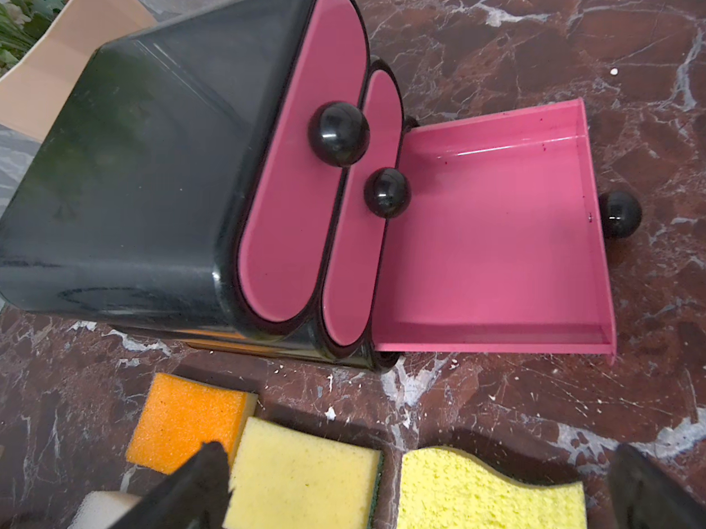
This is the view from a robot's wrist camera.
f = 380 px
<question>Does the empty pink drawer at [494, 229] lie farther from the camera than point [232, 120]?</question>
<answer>yes</answer>
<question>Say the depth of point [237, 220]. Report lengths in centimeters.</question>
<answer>16.2 cm</answer>
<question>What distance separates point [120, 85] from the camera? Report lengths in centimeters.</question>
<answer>25.5 cm</answer>
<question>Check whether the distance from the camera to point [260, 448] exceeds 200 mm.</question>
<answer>yes</answer>
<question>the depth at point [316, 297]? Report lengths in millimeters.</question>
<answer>205 mm</answer>
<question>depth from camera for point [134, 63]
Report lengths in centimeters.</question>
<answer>25.7 cm</answer>
